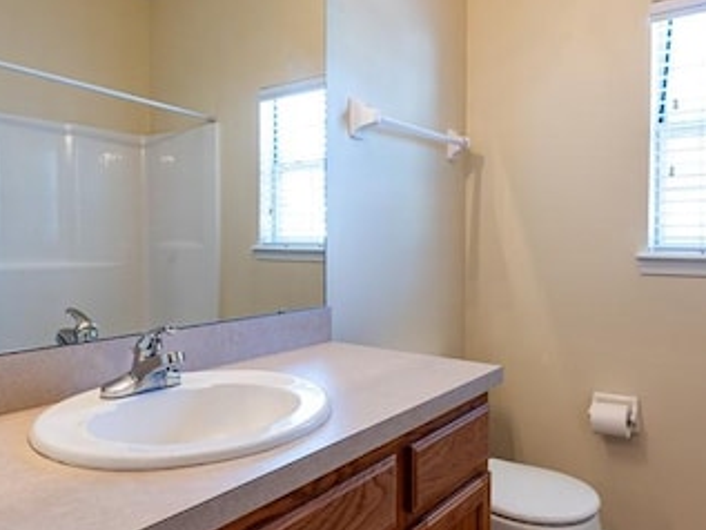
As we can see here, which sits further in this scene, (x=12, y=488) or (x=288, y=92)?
(x=288, y=92)

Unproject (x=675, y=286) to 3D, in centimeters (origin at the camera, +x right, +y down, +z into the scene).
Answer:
(111, 7, 187)

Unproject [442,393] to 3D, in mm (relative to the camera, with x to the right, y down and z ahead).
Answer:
(187, 262, 1150)

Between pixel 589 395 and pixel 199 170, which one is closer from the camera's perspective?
pixel 199 170

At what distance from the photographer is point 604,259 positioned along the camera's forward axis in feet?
6.60

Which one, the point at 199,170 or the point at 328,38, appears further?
the point at 328,38

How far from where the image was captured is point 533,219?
2.17 metres

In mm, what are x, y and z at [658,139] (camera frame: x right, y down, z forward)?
(1076, -442, 1911)

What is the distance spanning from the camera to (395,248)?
1981 mm

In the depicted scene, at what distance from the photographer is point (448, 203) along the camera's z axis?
227cm

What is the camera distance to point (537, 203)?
2158 millimetres

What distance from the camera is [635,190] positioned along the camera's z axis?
1936mm

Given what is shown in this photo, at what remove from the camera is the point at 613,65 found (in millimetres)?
1963

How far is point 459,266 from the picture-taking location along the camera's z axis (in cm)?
234

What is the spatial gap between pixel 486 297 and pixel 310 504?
161 cm

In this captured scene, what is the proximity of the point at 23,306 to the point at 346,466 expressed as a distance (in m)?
0.67

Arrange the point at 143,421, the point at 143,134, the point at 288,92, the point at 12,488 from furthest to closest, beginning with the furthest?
the point at 288,92, the point at 143,134, the point at 143,421, the point at 12,488

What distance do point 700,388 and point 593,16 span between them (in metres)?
1.37

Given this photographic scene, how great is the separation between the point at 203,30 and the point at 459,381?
1043mm

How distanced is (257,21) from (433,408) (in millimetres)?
1102

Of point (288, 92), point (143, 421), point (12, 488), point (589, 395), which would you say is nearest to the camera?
point (12, 488)

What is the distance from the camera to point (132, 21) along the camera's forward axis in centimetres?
125

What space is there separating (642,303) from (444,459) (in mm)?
1167
